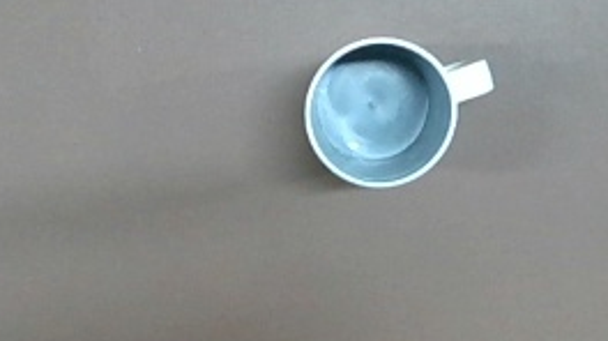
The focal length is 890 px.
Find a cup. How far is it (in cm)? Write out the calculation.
Pixel: (385, 100)
Opposite edges: (307, 94), (454, 132)
Span in the image = √((454 − 307)² + (132 − 94)²) = 152 px
Real span ≈ 9.9 cm
Depth = focal length × real span / span in the image = 890 × 9.9 / 152 = 58.0 cm
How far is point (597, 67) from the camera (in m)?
0.577
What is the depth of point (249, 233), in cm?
60.1
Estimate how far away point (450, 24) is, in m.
0.572
